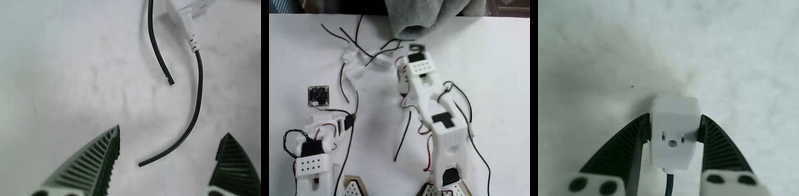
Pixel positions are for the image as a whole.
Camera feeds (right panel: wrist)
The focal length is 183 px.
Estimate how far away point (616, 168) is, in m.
0.085
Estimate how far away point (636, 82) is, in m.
0.145
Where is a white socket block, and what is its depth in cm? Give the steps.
Location: (673, 138)
Endpoints: (651, 133), (696, 136)
Apparent size = √((696 − 651)² + (136 − 133)²) = 45 px
Physical size ≈ 3.1 cm
Depth = focal length × physical size / apparent size = 183 × 3.1 / 45 = 12.6 cm
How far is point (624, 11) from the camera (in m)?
0.127
